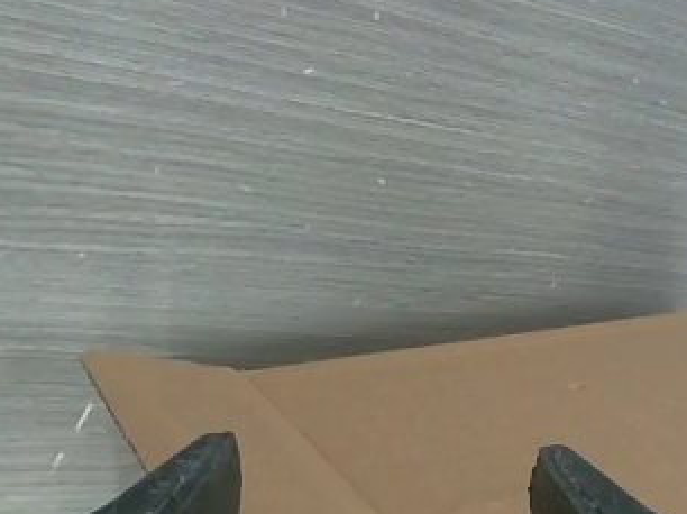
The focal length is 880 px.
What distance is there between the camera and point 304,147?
0.36 metres

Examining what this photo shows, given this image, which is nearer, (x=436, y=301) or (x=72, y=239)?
(x=72, y=239)

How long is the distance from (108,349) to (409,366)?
4.37 inches

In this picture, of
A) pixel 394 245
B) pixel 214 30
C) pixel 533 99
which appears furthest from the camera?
pixel 533 99

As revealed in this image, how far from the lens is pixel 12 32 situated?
31.7 centimetres

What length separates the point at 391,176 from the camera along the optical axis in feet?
1.25

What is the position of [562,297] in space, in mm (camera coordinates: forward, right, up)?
(419, 105, -20)

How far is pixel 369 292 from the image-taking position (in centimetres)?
37.2

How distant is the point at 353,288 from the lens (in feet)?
1.21

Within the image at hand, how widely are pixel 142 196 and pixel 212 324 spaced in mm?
54

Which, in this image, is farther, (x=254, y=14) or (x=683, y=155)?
(x=683, y=155)

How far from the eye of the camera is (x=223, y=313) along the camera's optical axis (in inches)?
13.48

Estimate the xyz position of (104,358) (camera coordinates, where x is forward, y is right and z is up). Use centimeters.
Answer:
(31.3, -8.4, -3.6)

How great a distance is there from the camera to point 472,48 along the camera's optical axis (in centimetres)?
40.7

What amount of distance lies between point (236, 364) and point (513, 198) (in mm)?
154

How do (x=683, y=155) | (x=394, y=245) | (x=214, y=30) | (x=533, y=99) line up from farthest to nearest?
(x=683, y=155) > (x=533, y=99) > (x=394, y=245) > (x=214, y=30)

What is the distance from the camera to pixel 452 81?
40.1 centimetres

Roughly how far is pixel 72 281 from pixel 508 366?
0.16 metres

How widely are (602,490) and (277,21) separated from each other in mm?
286

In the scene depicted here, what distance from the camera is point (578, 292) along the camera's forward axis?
42.4 cm

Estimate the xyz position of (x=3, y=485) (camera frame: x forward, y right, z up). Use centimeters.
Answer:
(30.1, -11.7, -7.9)

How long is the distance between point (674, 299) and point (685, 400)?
175 millimetres
